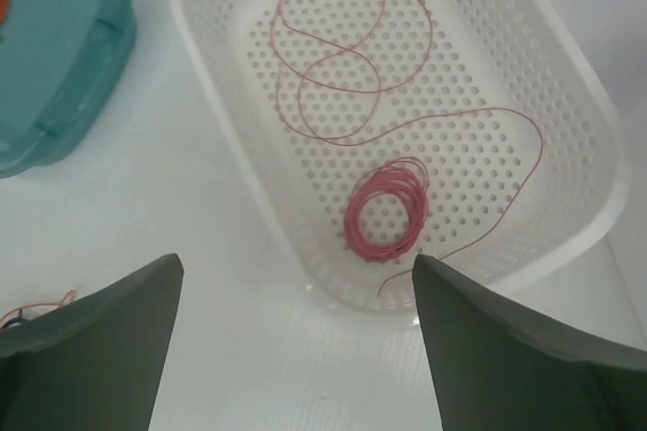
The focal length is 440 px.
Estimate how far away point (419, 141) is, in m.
0.385
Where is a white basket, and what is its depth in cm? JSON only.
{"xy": [216, 78], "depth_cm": 35.0}
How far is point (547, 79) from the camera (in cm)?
32.6
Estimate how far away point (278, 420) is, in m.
0.380
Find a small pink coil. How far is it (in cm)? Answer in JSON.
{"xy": [387, 214], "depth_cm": 38.0}
